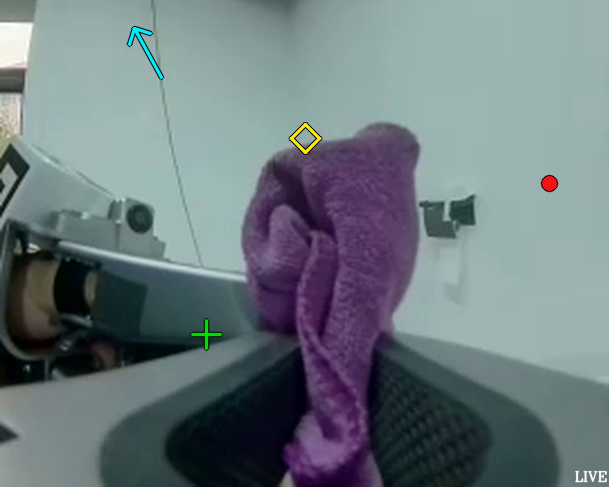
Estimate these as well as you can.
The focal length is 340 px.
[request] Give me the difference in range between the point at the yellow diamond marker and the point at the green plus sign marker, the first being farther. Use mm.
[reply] 1866 millimetres
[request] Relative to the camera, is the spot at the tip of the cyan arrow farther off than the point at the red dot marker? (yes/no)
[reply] yes
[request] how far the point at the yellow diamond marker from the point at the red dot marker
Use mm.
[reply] 1413 millimetres
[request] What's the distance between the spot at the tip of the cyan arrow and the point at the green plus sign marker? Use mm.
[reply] 2067 millimetres
